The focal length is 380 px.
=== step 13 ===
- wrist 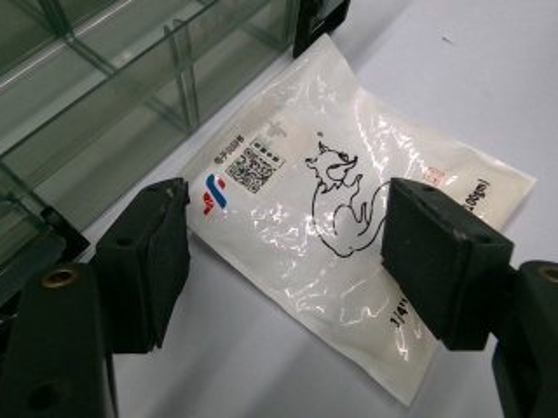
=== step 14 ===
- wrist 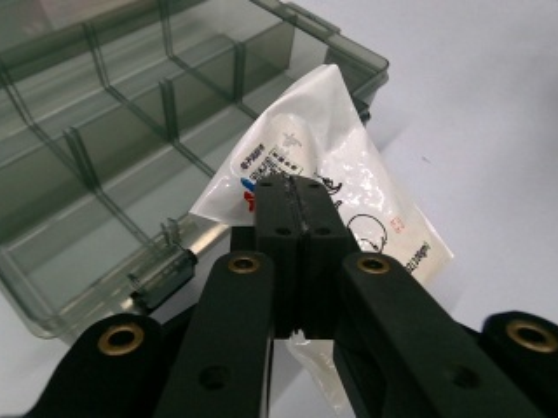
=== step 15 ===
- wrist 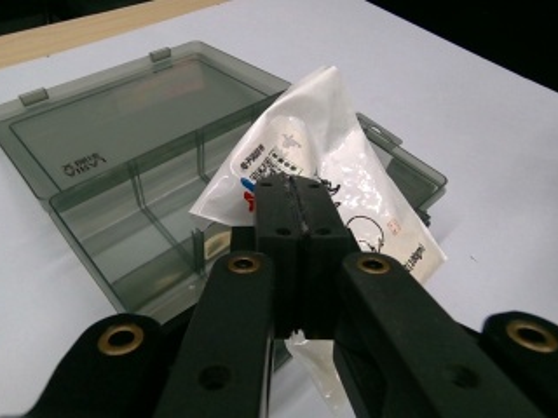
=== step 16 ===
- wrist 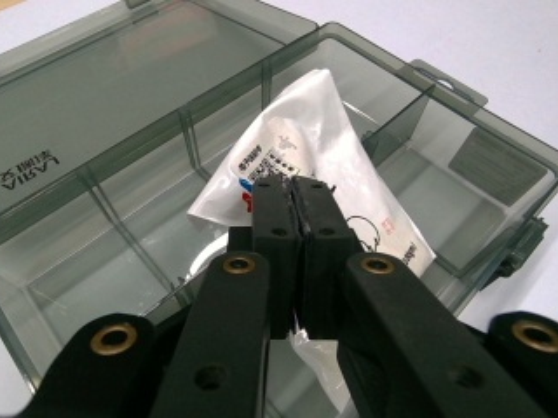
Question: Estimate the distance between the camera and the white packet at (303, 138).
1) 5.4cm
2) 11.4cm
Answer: 2

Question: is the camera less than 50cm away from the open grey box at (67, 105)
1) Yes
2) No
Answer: 1

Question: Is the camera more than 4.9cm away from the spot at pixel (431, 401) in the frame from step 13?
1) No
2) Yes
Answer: 2

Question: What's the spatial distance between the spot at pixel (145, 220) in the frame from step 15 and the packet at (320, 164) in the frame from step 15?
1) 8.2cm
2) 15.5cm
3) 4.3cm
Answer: 2

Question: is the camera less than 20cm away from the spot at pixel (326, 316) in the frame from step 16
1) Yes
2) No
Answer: 1

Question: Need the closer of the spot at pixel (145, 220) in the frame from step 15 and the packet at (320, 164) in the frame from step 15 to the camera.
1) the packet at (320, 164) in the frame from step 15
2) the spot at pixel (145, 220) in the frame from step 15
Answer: 1

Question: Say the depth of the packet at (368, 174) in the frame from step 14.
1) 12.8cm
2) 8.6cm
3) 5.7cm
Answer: 1

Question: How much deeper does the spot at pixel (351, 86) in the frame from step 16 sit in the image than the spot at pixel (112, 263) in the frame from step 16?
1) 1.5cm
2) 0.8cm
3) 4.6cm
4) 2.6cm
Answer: 3

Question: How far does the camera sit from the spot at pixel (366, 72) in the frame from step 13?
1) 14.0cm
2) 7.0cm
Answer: 1

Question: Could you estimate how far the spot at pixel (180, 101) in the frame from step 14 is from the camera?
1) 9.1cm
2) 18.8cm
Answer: 2

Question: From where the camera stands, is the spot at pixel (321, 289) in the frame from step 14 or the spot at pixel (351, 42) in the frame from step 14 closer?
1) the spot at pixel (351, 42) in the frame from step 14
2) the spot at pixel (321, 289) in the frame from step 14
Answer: 2

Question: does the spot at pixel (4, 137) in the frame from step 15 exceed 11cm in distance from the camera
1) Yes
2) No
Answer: 1

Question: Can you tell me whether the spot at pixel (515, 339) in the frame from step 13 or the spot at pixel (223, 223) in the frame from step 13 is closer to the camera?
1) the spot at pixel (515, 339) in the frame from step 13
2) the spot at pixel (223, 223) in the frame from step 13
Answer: 1

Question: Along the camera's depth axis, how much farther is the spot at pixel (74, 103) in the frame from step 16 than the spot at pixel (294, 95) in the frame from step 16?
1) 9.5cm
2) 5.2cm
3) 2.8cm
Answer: 1

